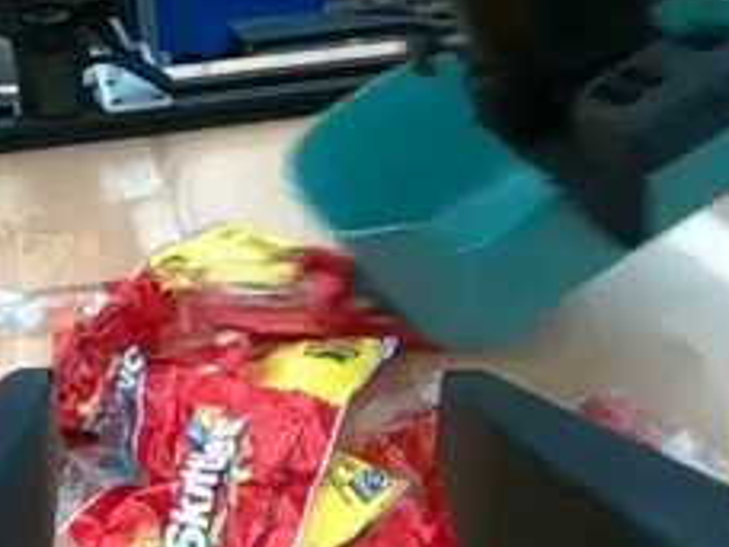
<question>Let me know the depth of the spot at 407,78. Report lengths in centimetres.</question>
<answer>Roughly 52 cm from the viewpoint.</answer>
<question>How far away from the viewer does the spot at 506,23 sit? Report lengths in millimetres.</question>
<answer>357 mm, roughly.</answer>
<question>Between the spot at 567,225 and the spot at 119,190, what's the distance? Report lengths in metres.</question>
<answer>The distance is about 0.33 m.</answer>
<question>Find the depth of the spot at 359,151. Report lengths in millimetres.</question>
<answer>Somewhere near 521 mm.</answer>
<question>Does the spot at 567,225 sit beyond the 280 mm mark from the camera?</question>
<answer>yes</answer>
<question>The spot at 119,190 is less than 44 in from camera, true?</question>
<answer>yes</answer>
